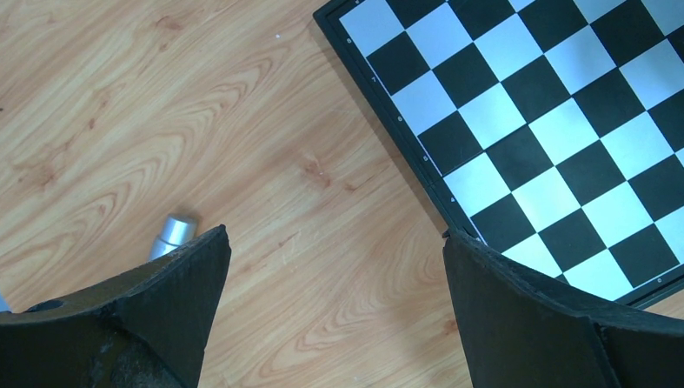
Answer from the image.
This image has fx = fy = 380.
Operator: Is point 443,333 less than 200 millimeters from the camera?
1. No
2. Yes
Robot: 1. No
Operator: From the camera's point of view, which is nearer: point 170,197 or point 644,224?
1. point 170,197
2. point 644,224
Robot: 2. point 644,224
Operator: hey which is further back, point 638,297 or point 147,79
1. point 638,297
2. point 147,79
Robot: 2. point 147,79
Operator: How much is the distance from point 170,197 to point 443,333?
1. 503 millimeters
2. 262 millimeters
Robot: 2. 262 millimeters
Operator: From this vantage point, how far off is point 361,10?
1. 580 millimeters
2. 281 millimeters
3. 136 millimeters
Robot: 2. 281 millimeters
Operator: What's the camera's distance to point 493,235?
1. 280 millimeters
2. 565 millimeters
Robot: 1. 280 millimeters
